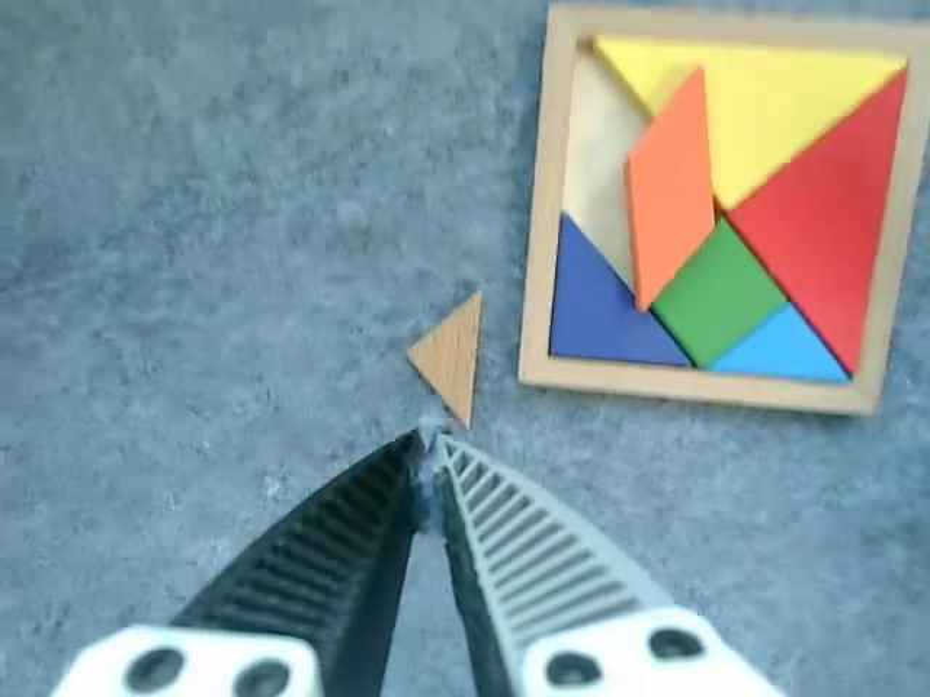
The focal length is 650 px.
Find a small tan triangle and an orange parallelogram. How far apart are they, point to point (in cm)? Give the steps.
Small tan triangle: pixel (452, 359), depth ≈ 23.2 cm
Orange parallelogram: pixel (669, 189), depth ≈ 20.6 cm
Offset across the image ≈ 8.7 cm
Depth offset = 23.2 − 20.6 = 2.6 cm
Total distance = √(offset across the image² + depth offset²) = √(8.7² + 2.6²) = 9.1 cm
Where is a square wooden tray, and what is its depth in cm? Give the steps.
Location: (539, 217)
Edges: (532, 190), (911, 221)
Apparent size = √((911 − 532)² + (221 − 190)²) = 380 px
Actual size ≈ 12.2 cm
Distance from the camera = focal length × actual size / apparent size = 650 × 12.2 / 380 = 20.9 cm
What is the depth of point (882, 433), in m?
0.230
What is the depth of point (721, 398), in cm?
22.3
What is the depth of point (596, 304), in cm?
22.1
